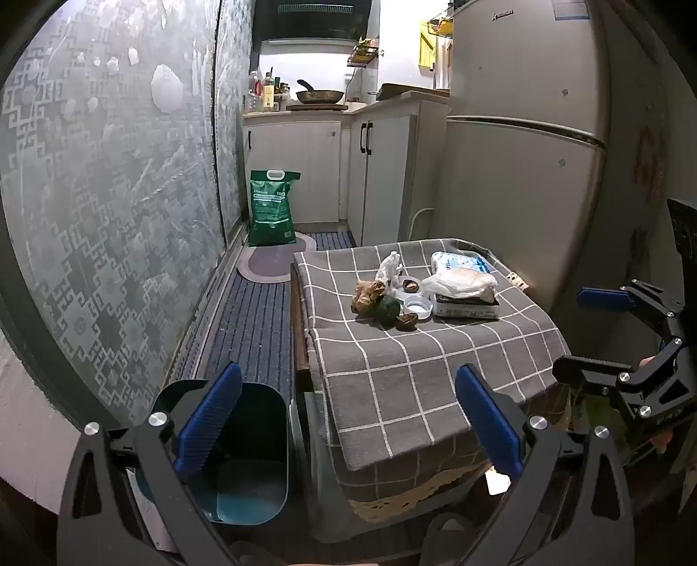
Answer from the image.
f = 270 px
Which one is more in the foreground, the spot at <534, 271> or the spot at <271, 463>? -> The spot at <534, 271>
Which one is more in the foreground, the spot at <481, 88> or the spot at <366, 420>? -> The spot at <366, 420>
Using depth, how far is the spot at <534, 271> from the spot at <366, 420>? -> 12.3 inches
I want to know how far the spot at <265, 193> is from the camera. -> 52.3 inches
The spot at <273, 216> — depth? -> 53.6 inches
